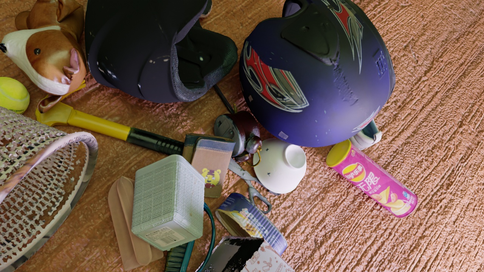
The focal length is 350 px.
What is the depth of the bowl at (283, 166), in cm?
68.8
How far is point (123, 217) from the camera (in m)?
0.531
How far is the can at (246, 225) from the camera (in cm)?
63.4
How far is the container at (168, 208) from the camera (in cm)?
54.0
